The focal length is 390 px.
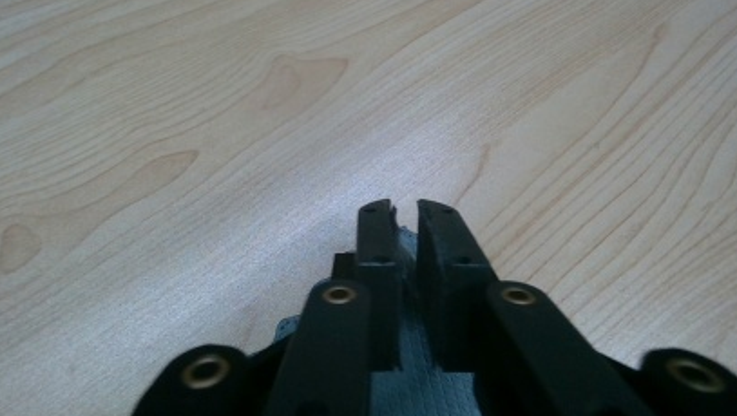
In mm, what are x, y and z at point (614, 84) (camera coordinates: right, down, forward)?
(101, -51, 161)

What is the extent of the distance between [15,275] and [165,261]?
4.2cm

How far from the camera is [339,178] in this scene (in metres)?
0.133

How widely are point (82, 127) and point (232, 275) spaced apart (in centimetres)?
7.6

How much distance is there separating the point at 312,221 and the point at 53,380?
0.267ft

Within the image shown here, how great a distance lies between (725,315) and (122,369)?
0.597ft

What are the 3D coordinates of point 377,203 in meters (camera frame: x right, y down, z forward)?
(0.002, -0.001, 0.102)

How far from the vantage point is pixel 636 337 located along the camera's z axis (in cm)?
12.0

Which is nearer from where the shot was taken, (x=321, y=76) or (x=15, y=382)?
(x=15, y=382)

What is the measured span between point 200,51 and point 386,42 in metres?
0.073

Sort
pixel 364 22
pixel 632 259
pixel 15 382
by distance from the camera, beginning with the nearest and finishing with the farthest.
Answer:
pixel 15 382 < pixel 632 259 < pixel 364 22

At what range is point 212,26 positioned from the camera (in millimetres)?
155

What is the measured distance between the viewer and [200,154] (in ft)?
0.432

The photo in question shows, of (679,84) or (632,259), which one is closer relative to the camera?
(632,259)

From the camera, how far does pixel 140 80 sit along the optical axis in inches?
5.58

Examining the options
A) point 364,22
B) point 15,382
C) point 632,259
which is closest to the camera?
point 15,382

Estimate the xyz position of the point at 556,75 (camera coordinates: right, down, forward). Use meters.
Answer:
(0.077, -0.054, 0.160)

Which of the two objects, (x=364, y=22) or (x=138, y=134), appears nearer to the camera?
(x=138, y=134)

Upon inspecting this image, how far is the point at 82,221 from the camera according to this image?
0.119 meters

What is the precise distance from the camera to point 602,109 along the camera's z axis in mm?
155

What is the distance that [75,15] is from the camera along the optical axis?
151 millimetres

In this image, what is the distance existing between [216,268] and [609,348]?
0.121 m

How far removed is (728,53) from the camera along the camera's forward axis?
174 millimetres
